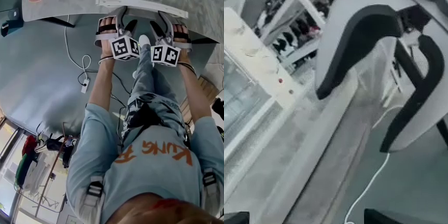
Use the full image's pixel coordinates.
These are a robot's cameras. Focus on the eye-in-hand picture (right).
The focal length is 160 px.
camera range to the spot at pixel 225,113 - 17.9 inches
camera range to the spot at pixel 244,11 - 60.7 inches
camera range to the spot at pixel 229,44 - 11.4 inches
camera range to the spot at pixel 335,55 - 5.4 inches
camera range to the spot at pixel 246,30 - 12.5 inches
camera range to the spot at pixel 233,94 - 17.0 inches
